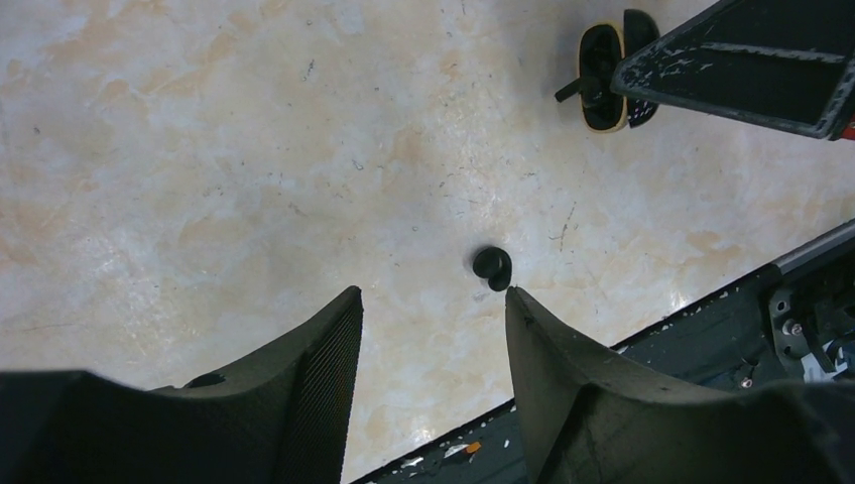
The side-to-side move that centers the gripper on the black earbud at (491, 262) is 3cm right.
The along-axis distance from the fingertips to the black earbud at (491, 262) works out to 7cm.
